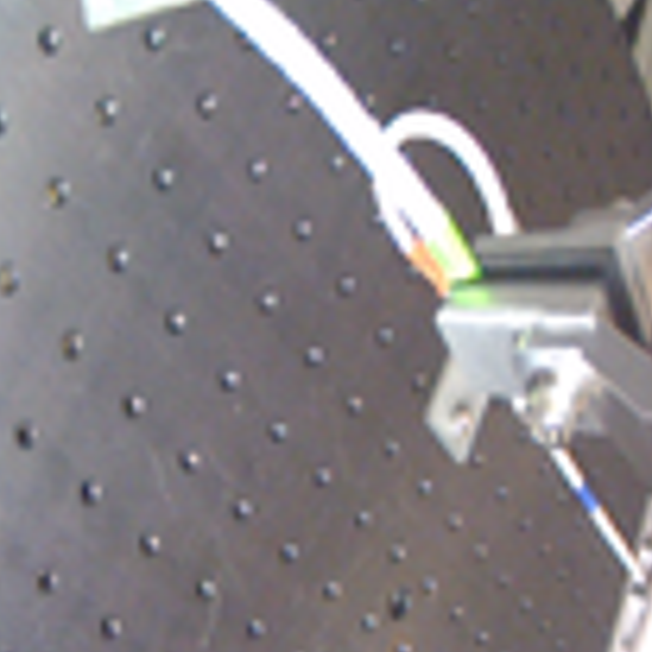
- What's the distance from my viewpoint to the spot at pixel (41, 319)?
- Measured from the camera, the spot at pixel (41, 319) is 18.7 centimeters away.
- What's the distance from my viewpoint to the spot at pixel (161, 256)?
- Measured from the camera, the spot at pixel (161, 256) is 21.0 centimeters away.
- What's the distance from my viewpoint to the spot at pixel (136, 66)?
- Measured from the camera, the spot at pixel (136, 66) is 20.1 centimeters away.
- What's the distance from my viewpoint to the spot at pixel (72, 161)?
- Measured from the camera, the spot at pixel (72, 161) is 19.0 centimeters away.
